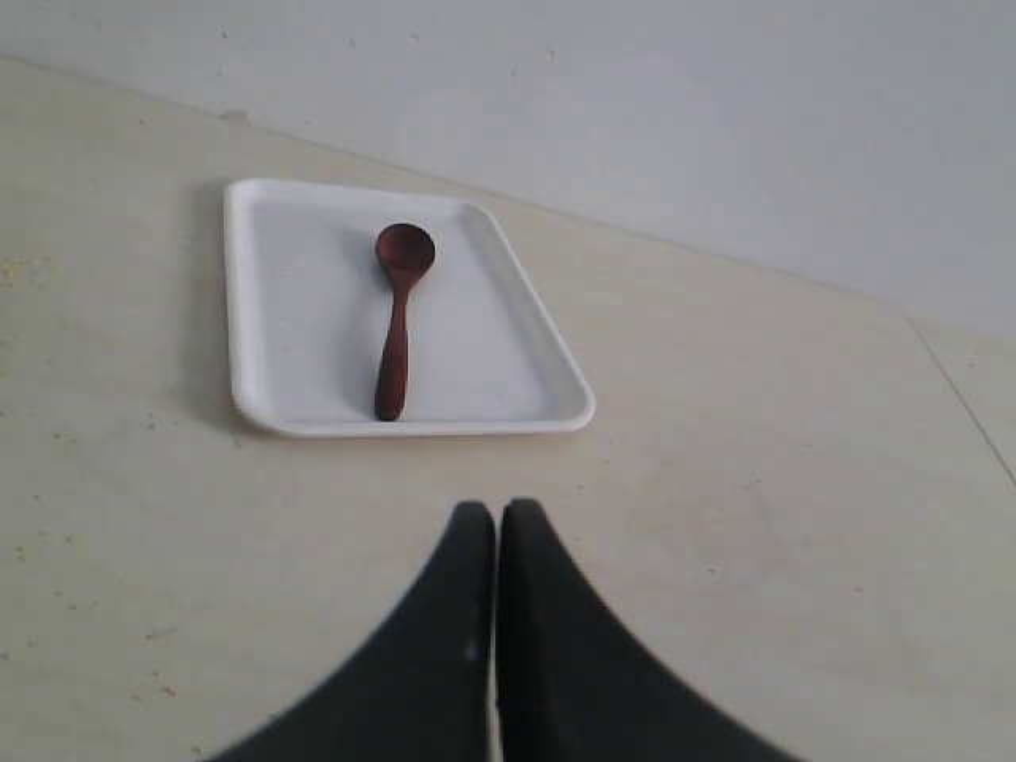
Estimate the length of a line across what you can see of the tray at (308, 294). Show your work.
Real size ~ 19.8 cm
Edge pixels: (229, 307), (543, 307)
Apparent size = 543 - 229 = 314 px
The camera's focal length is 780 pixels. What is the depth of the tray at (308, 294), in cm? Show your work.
Depth = focal length * real size / apparent size = 780 * 19.8 / 314 = 49.2 cm
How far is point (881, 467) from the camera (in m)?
0.495
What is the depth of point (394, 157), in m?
0.661
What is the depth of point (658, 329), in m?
0.562
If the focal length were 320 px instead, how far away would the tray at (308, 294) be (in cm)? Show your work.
Depth = focal length * real size / apparent size = 320 * 19.8 / 314 = 20.2 cm
